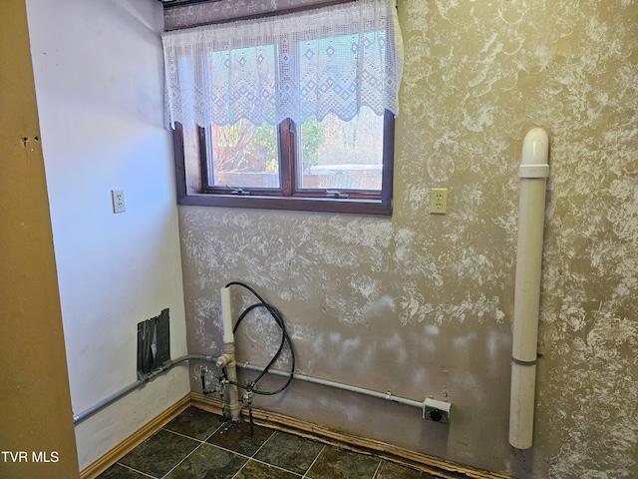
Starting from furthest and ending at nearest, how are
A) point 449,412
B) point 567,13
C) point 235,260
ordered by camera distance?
point 235,260 > point 449,412 > point 567,13

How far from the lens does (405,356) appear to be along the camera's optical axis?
194 centimetres

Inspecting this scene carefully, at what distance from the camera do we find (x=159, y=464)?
2.00 metres

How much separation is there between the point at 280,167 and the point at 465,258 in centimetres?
96

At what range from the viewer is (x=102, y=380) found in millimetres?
1976

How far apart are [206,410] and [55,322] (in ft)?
6.45

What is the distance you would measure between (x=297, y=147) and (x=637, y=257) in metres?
1.44

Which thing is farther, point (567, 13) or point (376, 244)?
point (376, 244)

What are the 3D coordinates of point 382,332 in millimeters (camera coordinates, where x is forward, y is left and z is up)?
(1963, -287, -422)

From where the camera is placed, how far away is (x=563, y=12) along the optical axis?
1475 millimetres

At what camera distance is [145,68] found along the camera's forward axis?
6.84 feet

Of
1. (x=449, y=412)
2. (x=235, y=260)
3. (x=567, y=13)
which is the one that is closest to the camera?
(x=567, y=13)

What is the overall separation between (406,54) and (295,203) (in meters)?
0.79

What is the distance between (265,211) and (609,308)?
1.48 metres

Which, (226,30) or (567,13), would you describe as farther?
(226,30)

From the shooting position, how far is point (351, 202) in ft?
6.30

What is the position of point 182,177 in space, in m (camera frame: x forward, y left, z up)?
(2.28, 0.72, 0.33)

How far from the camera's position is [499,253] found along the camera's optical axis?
5.57ft

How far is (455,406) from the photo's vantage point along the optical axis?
6.15ft

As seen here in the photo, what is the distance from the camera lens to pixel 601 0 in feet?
4.68

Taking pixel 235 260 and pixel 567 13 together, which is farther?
pixel 235 260

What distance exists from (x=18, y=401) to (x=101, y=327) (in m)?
1.47

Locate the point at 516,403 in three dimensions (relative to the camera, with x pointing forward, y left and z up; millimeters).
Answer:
(1681, -768, -636)
